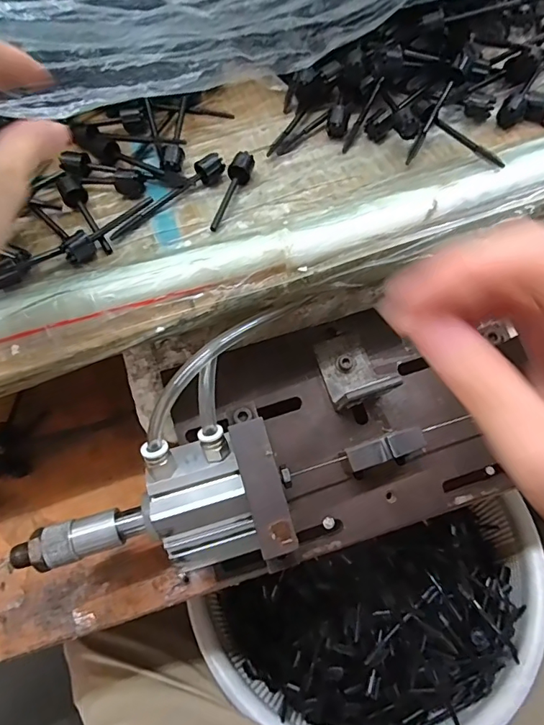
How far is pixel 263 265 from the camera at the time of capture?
0.254 metres

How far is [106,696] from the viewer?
1.366 feet

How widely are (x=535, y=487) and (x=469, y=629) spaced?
348 mm

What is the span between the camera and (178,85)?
1.010 feet

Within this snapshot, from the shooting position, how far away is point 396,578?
421mm

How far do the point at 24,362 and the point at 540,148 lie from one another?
0.321m

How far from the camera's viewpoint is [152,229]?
0.945 ft

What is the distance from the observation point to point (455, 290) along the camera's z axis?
144mm

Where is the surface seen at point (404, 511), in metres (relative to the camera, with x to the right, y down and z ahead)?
(0.088, 0.099, 0.312)

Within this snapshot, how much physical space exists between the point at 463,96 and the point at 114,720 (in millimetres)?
562

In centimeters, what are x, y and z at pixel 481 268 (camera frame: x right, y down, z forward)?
(6.1, -2.8, 13.7)

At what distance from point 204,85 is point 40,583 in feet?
1.172

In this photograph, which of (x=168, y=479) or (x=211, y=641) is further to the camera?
(x=211, y=641)

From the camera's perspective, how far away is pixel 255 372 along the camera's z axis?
1.095ft

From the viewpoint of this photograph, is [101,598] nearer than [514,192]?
No

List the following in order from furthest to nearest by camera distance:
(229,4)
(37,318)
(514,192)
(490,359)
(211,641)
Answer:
(211,641)
(229,4)
(514,192)
(37,318)
(490,359)

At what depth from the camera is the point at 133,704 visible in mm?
406

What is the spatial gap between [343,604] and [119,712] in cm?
21.4

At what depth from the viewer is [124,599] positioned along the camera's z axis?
0.313 m

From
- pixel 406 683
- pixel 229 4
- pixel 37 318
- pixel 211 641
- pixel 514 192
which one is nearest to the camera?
pixel 37 318

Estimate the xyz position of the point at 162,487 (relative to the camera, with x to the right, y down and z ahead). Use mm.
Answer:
(-60, 68, 254)

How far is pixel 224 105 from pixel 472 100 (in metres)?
0.174

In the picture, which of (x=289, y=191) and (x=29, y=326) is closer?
(x=29, y=326)
